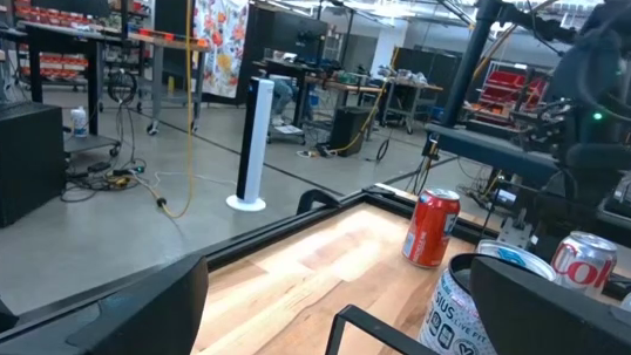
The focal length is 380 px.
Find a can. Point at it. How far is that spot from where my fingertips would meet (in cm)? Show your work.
Where the fingertips would meet: at (341, 272), depth ≈ 11.0 cm
Can: at (436, 207), depth ≈ 58.3 cm
Forward = object depth − fingertip depth = 58.3 − 11.0 = 47.3 cm
Right of the fingertips ≈ 19.1 cm
Down from the fingertips ≈ -1.6 cm
Total distance = √(forward² + right² + down²) = √(47.3² + 19.1² + (-1.6)²) = 51.0 cm
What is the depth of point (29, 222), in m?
1.954
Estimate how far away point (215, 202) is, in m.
2.557
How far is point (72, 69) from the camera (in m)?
3.587
